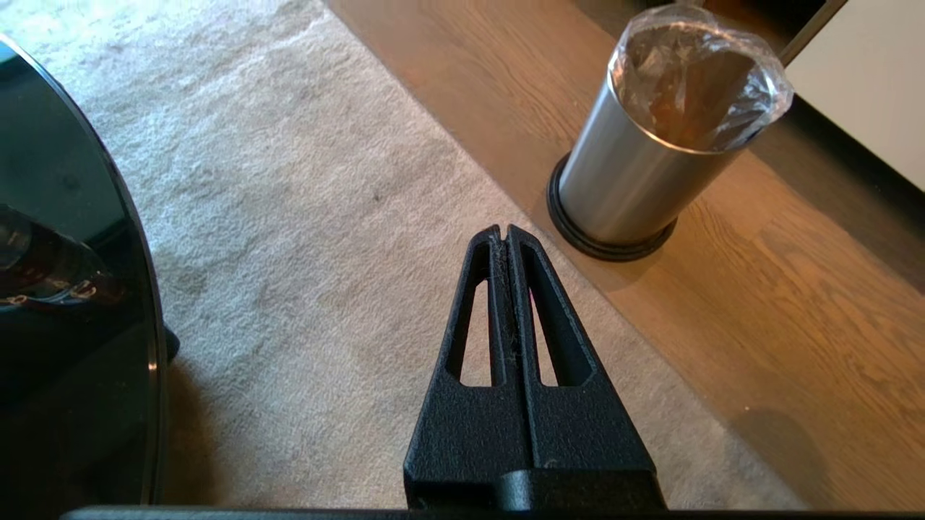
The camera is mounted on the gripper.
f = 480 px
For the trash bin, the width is 18.0 cm.
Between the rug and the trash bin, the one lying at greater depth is the rug.
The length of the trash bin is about 36.5 cm.
